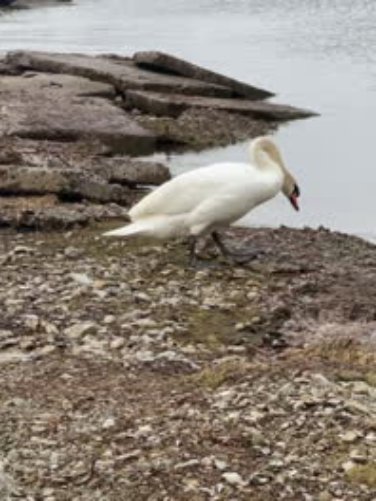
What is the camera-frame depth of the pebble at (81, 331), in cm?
839.5
